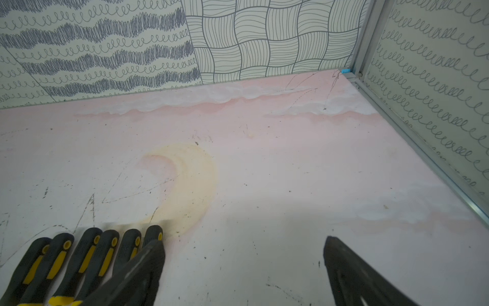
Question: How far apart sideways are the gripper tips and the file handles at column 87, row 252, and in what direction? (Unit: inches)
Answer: 6.4 inches to the left.

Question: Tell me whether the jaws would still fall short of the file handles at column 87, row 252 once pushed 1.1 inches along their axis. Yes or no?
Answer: yes

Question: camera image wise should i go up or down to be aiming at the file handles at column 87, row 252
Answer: Should be down.

